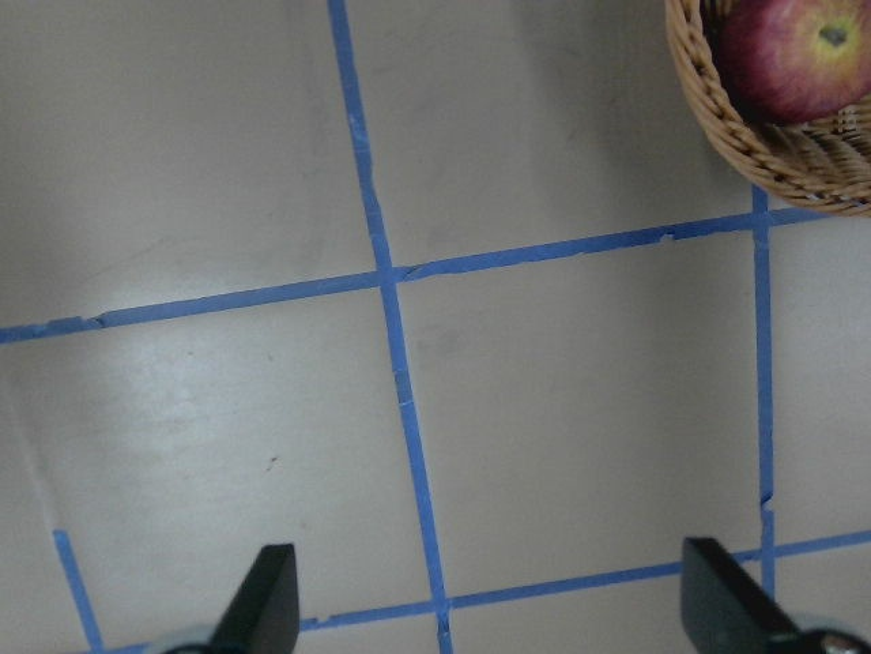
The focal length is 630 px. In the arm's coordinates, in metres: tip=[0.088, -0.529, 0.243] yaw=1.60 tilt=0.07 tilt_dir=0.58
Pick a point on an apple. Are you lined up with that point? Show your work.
Apple: at (791, 57)
Going straight down, the gripper lands at: (442, 351)
Error right in the image ≈ 0.168 m
Error up in the image ≈ 0.155 m
Image right, in the arm's axes = (cos(yaw), sin(yaw)) = (cos(1.60), sin(1.60)) = (-0.029, 1.000)
Image up, in the arm's axes = (-sin(yaw), cos(yaw)) = (-1.000, -0.029)
Move = error right × image right + error up × image up = 0.168 × (-0.029, 1.000) + 0.155 × (-1.000, -0.029) = (-0.160, 0.164) m
Goal = tip + move = (0.088, -0.529) + (-0.160, 0.164) = (-0.072, -0.365) m
Length of the move = √((-0.160)² + 0.164²) = 0.229 m
Lined up (within 0.02 m)? 0.229 ≥ 0.02, so no
